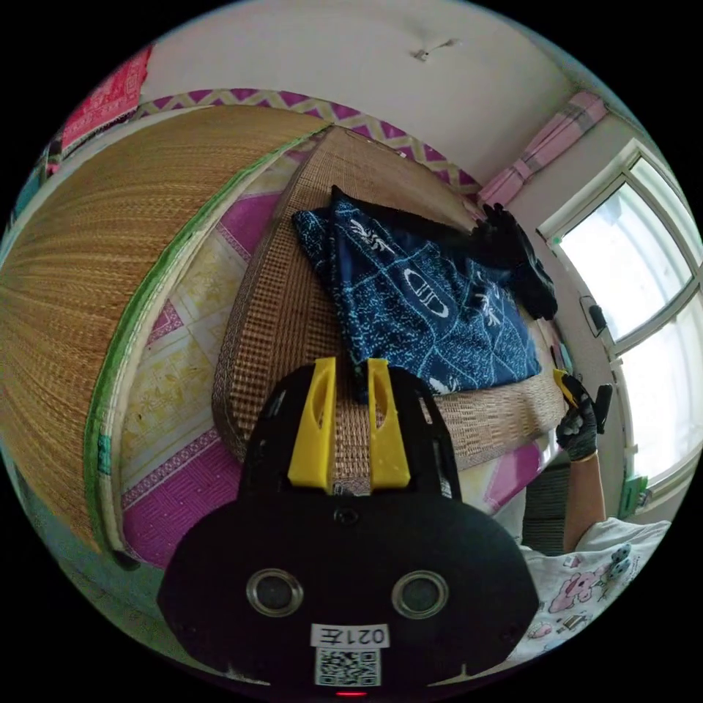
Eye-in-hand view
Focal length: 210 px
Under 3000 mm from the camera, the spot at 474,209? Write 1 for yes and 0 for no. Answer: 1
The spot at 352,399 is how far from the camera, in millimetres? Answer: 179 mm
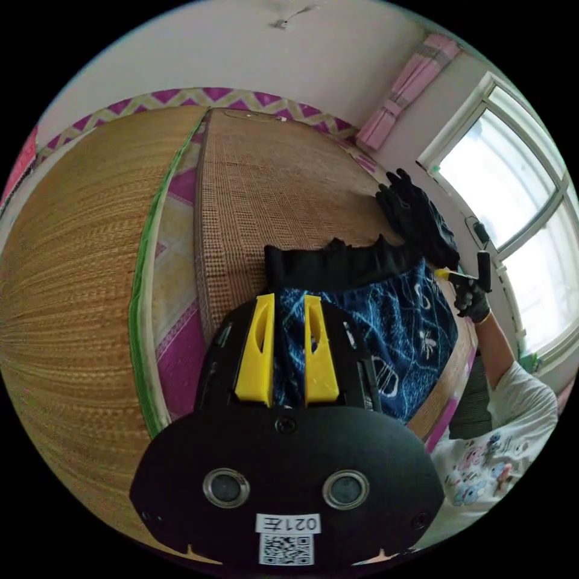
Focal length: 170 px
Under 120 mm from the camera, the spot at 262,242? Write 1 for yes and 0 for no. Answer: 0
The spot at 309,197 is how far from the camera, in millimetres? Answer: 392 mm
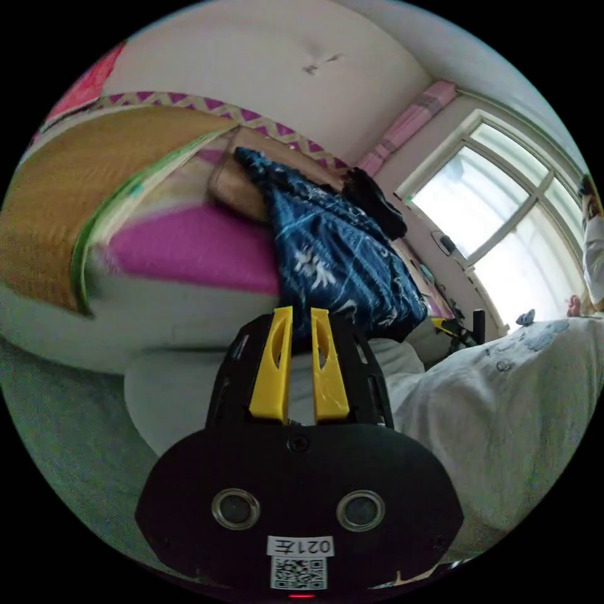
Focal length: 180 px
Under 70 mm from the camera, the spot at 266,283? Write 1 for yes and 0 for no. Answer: 0
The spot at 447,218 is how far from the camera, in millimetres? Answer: 1216 mm
